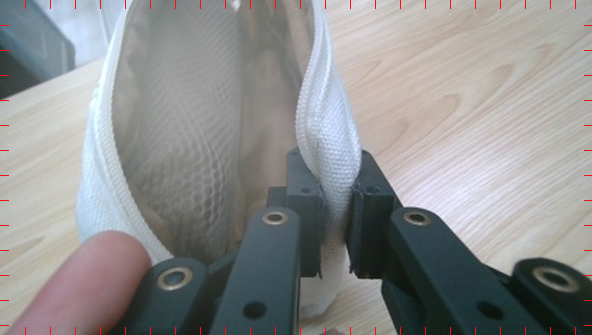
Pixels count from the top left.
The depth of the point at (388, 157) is 195 mm.
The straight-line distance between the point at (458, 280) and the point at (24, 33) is 1618 mm.
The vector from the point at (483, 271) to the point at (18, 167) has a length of 322 mm.
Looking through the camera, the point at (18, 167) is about 244 mm away.
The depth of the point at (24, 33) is 1148 mm.
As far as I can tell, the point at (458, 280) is 55 mm from the camera.
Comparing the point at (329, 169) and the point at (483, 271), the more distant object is the point at (329, 169).
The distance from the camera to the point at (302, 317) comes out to 152 mm.
